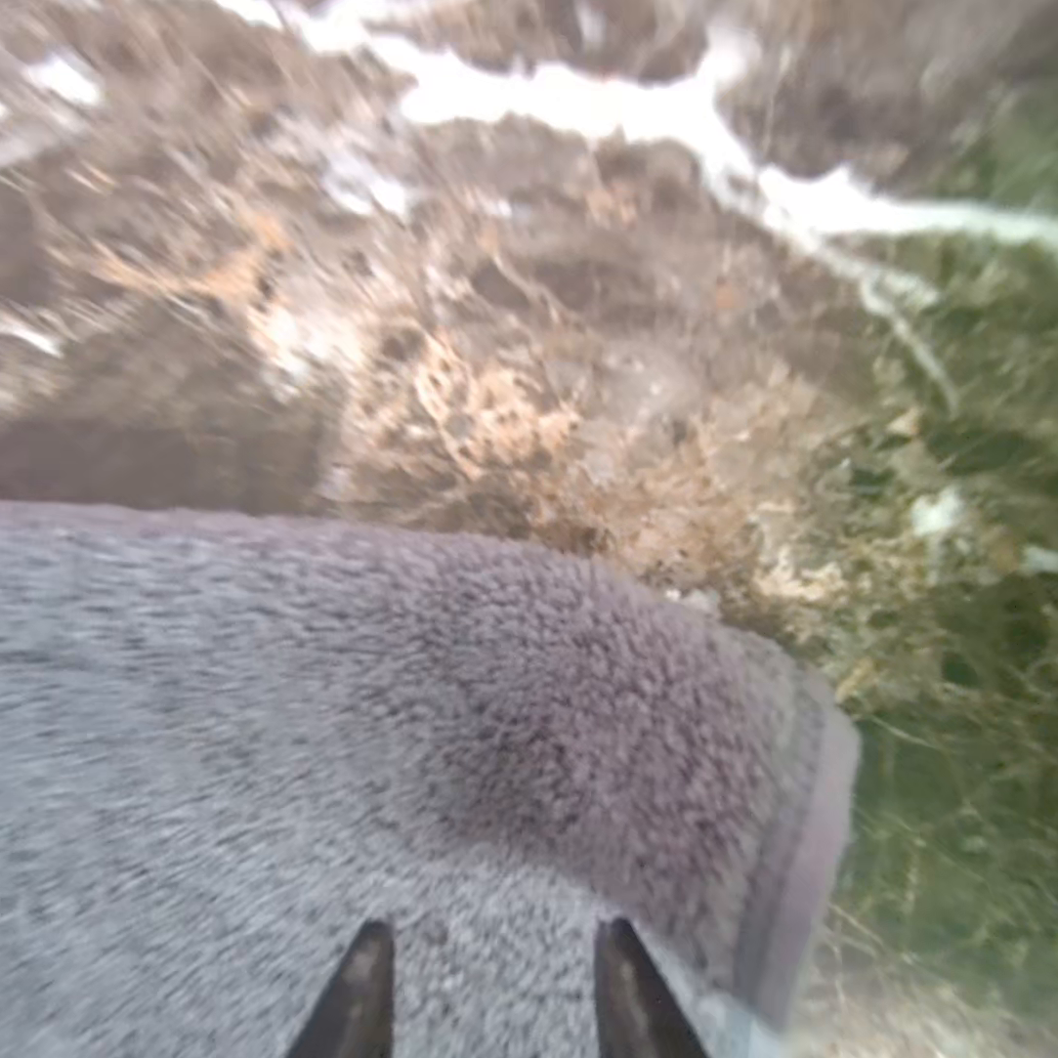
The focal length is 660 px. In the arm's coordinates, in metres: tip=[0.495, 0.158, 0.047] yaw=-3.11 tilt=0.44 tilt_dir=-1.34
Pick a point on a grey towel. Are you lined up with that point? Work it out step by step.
Grey towel: at (5, 782)
Going straight down, the gripper lands at: (498, 863)
Error right in the picture ≈ -0.097 m
Error up in the picture ≈ 0.012 m
Picture right, in the arm's axes = (cos(yaw), sin(yaw)) = (cos(-3.11), sin(-3.11)) = (-1.000, -0.032)
Picture up, in the arm's axes = (-sin(yaw), cos(yaw)) = (0.032, -1.000)
Move = error right × picture right + error up × picture up = -0.097 × (-1.000, -0.032) + 0.012 × (0.032, -1.000) = (0.097, -0.009) m
Goal = tip + move = (0.495, 0.158) + (0.097, -0.009) = (0.592, 0.149) m
Length of the move = √(0.097² + (-0.009)²) = 0.097 m
Lined up (within 0.02 m)? 0.097 ≥ 0.02, so no
